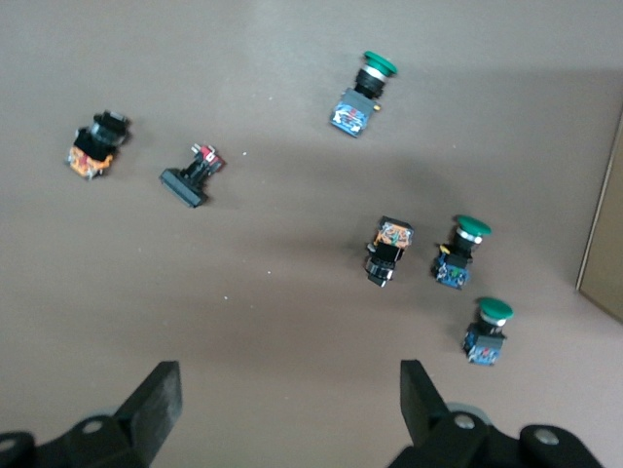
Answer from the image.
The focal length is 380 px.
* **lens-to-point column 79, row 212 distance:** 46 centimetres
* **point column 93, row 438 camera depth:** 10 centimetres
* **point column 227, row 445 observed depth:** 56 centimetres
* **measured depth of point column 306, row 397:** 52 centimetres
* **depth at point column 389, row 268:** 43 centimetres
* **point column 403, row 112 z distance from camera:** 40 centimetres
